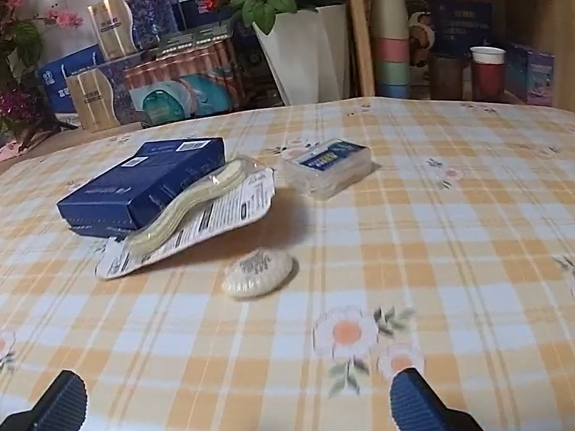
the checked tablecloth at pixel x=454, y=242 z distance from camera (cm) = 25.4
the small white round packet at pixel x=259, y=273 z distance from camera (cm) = 25.2
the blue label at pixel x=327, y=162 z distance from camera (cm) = 33.2
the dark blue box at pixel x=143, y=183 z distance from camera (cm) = 33.2
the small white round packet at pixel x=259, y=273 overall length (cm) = 5.3
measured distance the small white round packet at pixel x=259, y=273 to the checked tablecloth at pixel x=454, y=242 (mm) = 150
